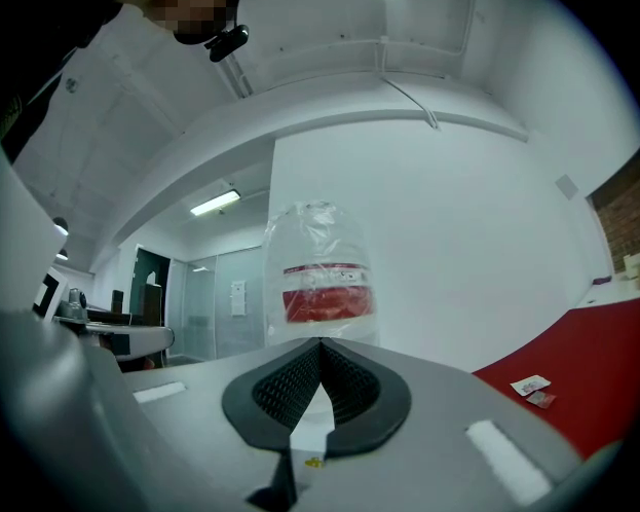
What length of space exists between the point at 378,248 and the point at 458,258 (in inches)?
12.20

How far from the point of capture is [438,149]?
0.60m

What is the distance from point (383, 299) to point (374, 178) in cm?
50.0

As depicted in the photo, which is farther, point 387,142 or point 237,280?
point 237,280

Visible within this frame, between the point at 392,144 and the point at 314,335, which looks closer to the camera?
the point at 314,335

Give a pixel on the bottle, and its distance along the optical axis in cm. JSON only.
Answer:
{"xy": [320, 285], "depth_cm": 24.8}

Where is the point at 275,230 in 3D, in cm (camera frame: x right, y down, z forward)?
(-9.2, -5.2, 31.4)

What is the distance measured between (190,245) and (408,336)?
4.49m

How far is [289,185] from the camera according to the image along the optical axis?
68.9 cm

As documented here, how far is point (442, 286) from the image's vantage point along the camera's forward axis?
1.458 feet

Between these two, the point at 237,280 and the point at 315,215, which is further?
the point at 237,280

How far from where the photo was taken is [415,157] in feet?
2.00

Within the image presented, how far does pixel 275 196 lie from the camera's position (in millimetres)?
685

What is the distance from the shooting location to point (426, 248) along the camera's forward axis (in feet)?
1.61

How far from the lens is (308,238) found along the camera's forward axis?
27.9cm

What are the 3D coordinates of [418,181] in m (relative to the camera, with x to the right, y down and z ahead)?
(0.427, -0.325, 0.570)

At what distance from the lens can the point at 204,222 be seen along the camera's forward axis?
10.426ft

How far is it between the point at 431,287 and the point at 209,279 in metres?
3.64
